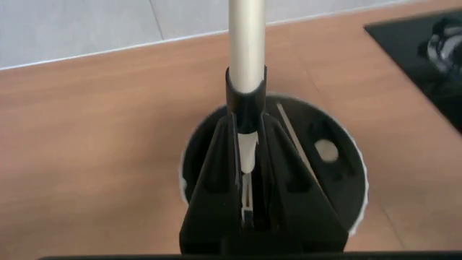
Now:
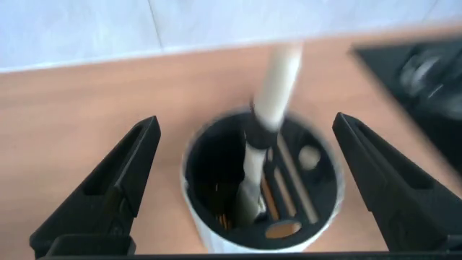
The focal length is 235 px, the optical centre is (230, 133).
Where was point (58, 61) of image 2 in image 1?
[58, 56]
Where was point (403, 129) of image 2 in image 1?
[424, 112]
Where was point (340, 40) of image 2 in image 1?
[352, 18]
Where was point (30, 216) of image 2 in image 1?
[37, 216]
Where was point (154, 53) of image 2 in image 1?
[155, 43]
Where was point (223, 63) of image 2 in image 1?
[227, 50]
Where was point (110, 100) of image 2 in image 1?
[111, 94]
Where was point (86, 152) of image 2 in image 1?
[89, 150]
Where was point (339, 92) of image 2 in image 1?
[352, 75]
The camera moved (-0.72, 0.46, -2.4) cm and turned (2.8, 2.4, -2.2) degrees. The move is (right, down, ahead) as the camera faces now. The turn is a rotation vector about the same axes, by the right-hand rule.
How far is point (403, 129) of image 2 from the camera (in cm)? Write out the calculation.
Match in image 1: (424, 112)
Lens distortion: small
Without the rotation = (424, 112) rotated by (-2.8, -2.4, 2.2) degrees = (408, 131)
Disparity in x = 408 - 403 = 5 px, too small to triangulate
Estimated depth ≈ 46.5 cm
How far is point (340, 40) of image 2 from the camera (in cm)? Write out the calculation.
Match in image 1: (352, 18)
Lens distortion: small
Without the rotation = (352, 18) rotated by (-2.8, -2.4, 2.2) degrees = (341, 38)
Disparity in y = 38 - 40 = -2 px, too small to triangulate
Estimated depth ≈ 68.4 cm
